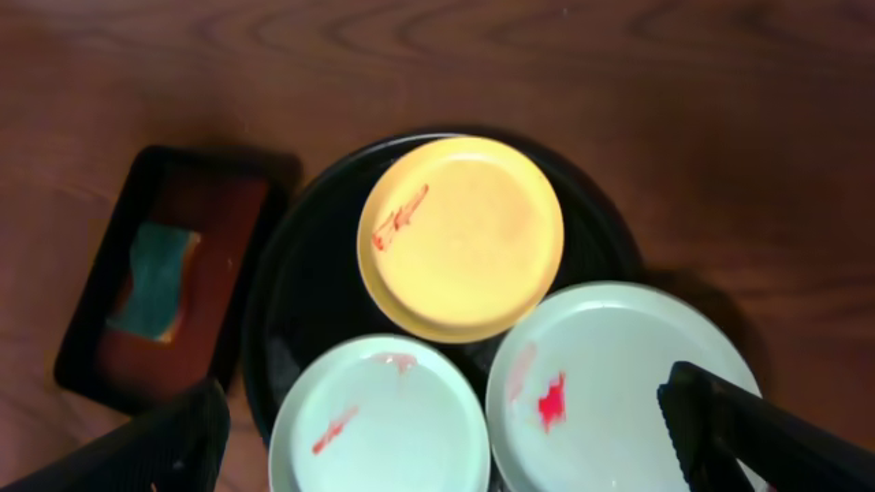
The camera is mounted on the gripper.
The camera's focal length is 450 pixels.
The gripper needs to line up with the yellow plate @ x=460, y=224; what side-to-side move does that take (inches)? Return JSON. Count left as positive.
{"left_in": -0.9}
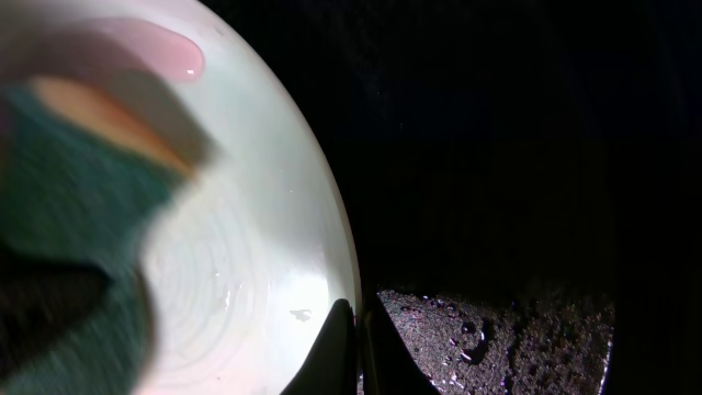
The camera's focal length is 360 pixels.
The gripper needs to line up with the sponge; what side-to-side move does that take (inches)? Return JSON. Count left as positive.
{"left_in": 3.6}
